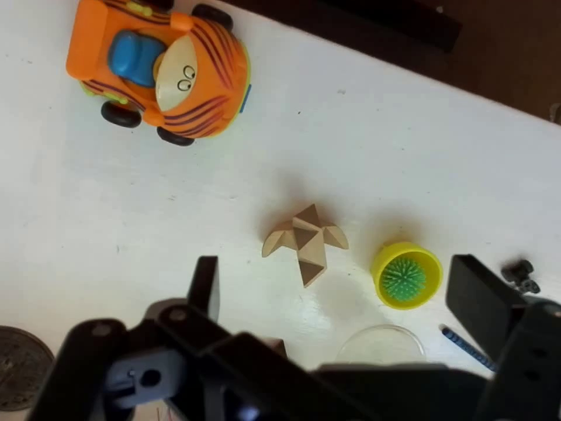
**Question:** Planning a pinch grasp on the yellow cup: how wide is it?
**Answer:** 5.6 cm.

**Question:** What's the length of the vector from the orange toy car at (214, 70) to the yellow cup at (381, 275)?
**Answer:** 21.6 cm.

